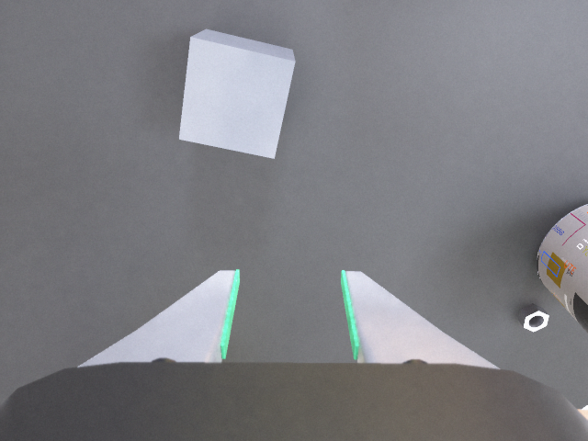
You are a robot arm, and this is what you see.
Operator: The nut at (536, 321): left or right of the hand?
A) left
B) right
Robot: B) right
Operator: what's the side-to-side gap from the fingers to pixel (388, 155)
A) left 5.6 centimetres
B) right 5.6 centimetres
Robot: B) right 5.6 centimetres
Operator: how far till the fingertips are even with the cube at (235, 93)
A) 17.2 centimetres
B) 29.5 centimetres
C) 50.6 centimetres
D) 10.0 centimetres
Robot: D) 10.0 centimetres
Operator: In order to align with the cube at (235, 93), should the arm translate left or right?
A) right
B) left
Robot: B) left
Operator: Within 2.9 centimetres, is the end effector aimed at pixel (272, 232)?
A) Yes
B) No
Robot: B) No
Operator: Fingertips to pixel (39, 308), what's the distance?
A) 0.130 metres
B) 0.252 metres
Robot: B) 0.252 metres
